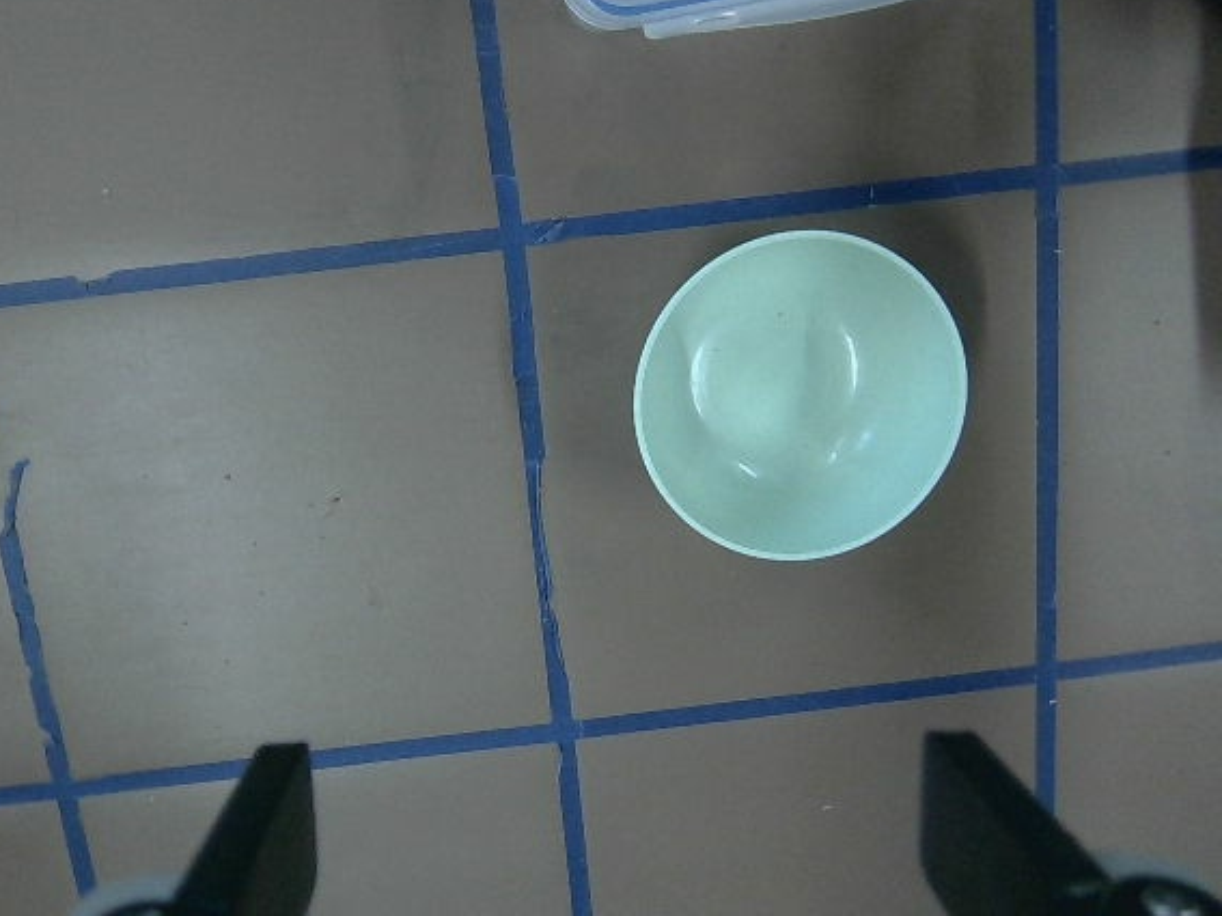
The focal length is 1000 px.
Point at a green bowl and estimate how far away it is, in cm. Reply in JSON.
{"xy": [802, 386], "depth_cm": 45.3}
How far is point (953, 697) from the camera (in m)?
0.491
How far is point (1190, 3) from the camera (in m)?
0.428
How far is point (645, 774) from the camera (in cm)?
49.4
